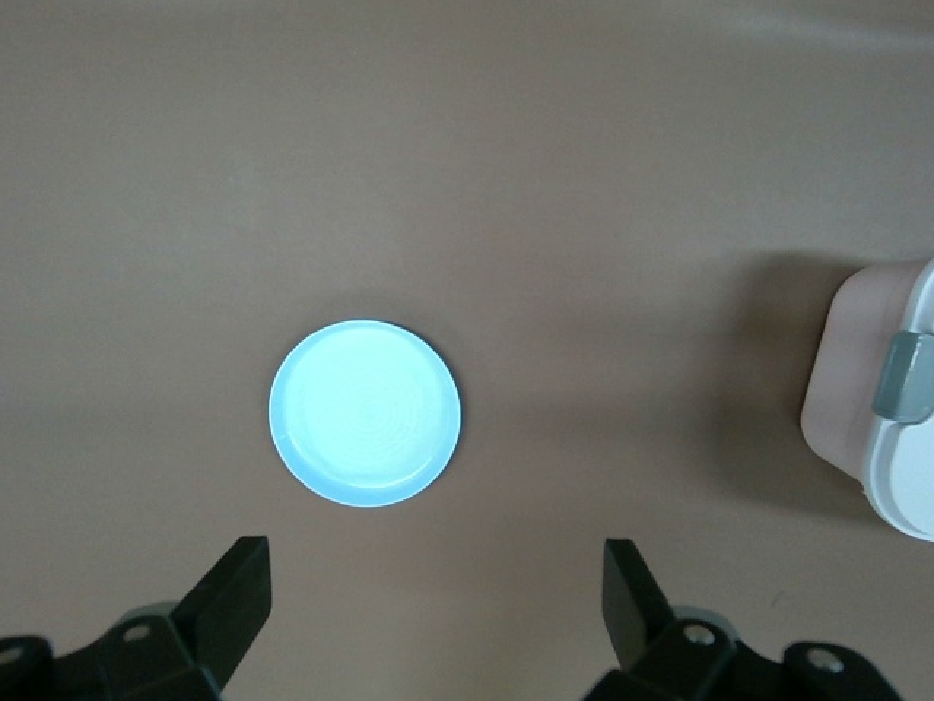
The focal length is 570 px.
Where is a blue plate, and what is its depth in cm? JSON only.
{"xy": [365, 402], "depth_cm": 55.9}
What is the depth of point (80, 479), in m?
0.576
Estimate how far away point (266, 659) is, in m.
0.605
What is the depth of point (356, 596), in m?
0.594
